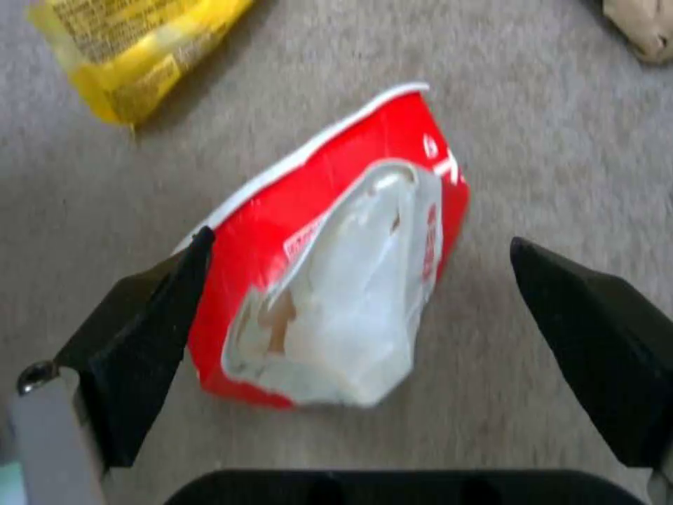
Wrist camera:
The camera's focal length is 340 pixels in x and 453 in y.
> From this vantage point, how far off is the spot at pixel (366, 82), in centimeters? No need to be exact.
around 21 centimeters
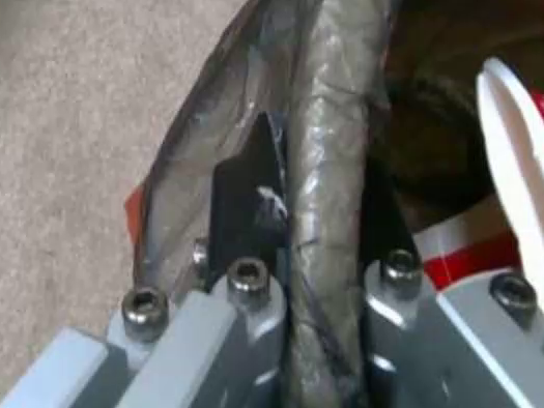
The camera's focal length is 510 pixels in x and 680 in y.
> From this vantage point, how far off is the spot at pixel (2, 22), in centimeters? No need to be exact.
around 48 centimeters
